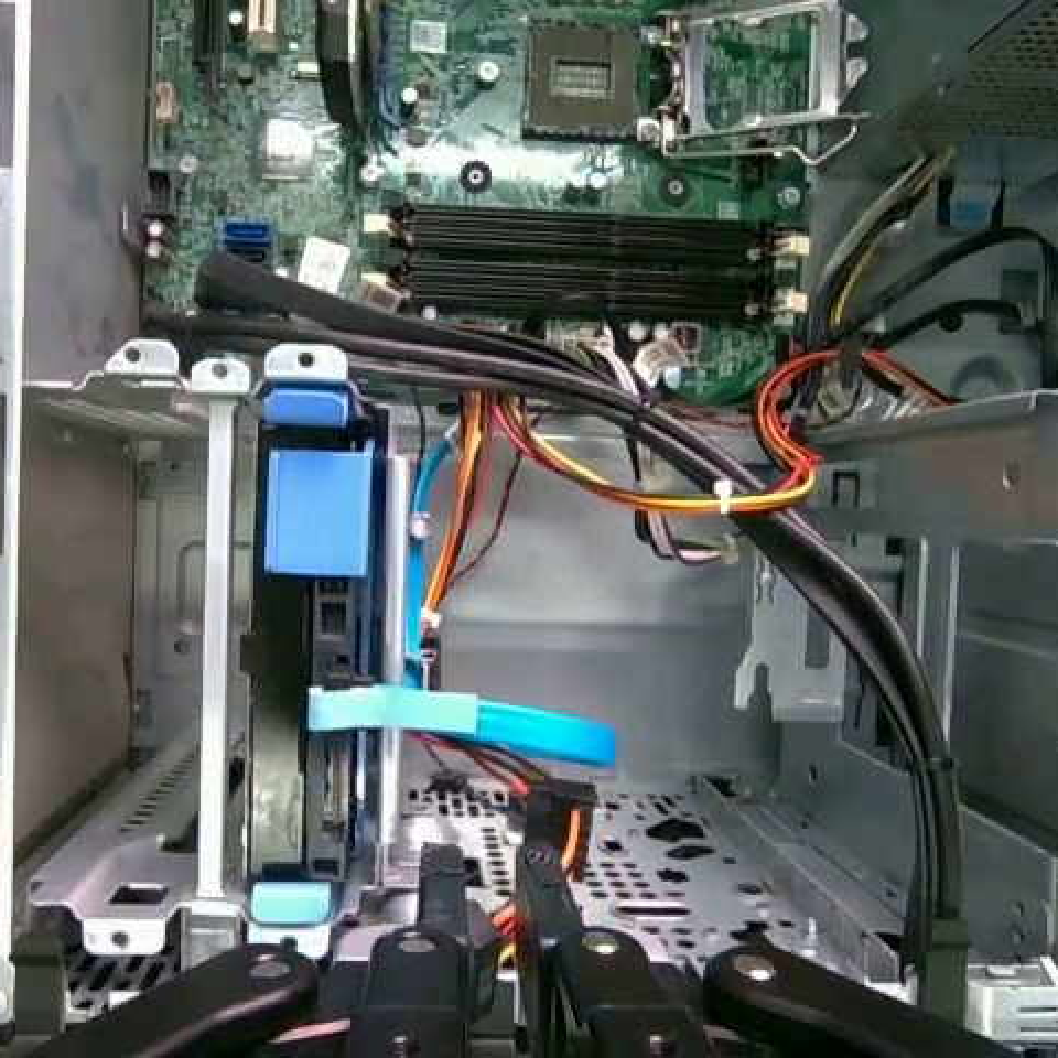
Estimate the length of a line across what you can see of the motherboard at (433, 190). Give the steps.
True span ≈ 24.3 cm
Edges: (148, 177), (804, 207)
Span in the image = √((804 − 148)² + (207 − 177)²) = 657 px
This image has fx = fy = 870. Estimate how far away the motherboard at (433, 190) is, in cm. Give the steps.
Distance from the camera = focal length × true span / span in the image = 870 × 24.3 / 657 = 32.2 cm
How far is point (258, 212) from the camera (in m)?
0.319
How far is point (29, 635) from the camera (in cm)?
23.3
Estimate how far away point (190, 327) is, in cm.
27.1
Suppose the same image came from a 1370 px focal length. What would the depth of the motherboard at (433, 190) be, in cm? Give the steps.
Distance from the camera = focal length × true span / span in the image = 1370 × 24.3 / 657 = 50.7 cm
